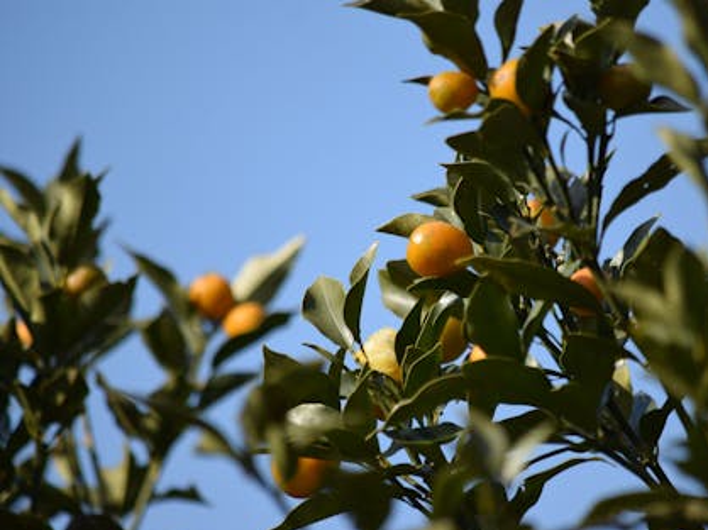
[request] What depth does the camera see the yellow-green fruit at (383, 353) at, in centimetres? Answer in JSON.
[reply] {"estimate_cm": 91.2}
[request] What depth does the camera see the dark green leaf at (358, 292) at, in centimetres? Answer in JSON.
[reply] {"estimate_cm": 90.9}
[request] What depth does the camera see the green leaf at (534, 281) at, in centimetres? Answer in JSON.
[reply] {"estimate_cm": 79.6}
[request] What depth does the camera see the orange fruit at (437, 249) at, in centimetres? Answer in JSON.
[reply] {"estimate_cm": 88.7}
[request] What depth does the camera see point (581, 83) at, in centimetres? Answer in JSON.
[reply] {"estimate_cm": 84.0}
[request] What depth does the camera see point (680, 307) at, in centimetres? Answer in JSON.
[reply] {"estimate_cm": 64.6}
